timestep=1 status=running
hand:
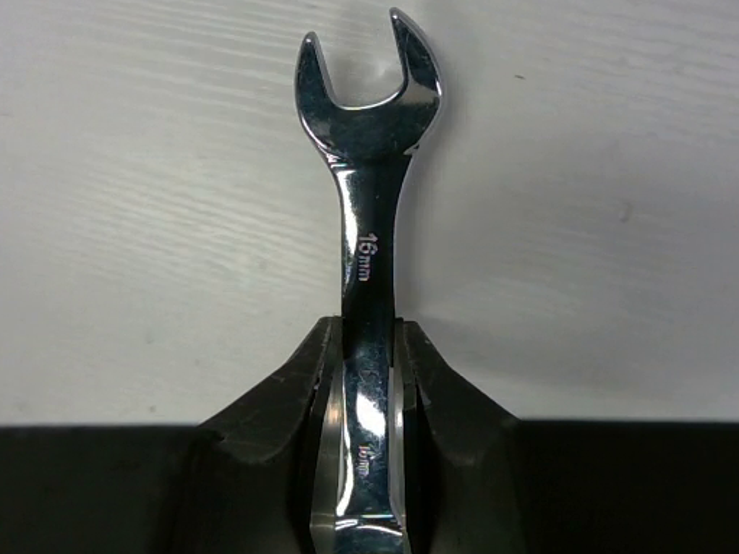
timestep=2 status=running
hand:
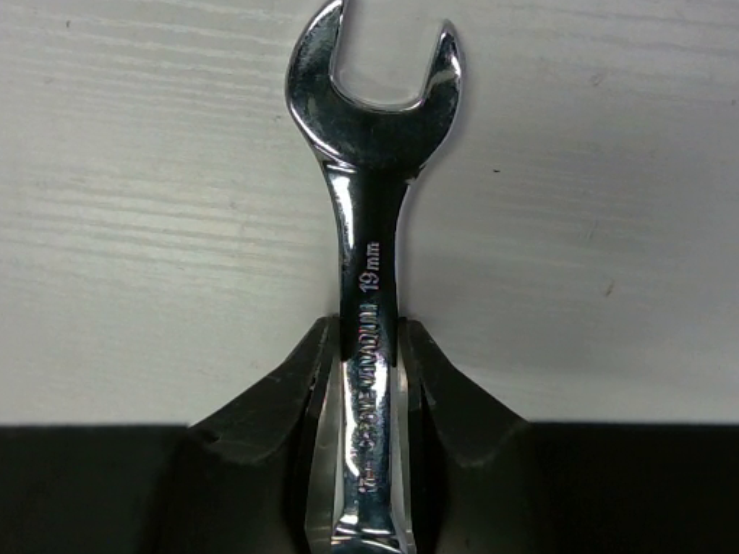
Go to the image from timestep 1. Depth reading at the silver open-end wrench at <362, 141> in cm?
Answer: About 12.4 centimetres.
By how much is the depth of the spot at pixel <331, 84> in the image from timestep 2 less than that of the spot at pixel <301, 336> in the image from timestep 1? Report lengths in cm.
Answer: 4.4 centimetres.
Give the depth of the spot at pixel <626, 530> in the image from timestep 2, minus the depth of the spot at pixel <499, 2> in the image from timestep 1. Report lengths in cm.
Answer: -9.3 centimetres.
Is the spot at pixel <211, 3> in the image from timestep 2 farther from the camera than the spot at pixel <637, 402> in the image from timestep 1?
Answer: No.
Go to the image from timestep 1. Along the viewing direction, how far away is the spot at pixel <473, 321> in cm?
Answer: About 15.4 centimetres.
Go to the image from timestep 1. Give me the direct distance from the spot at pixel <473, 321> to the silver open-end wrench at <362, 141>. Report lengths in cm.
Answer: About 5.9 centimetres.
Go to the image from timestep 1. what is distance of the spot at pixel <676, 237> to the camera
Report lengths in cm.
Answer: About 13.7 centimetres.
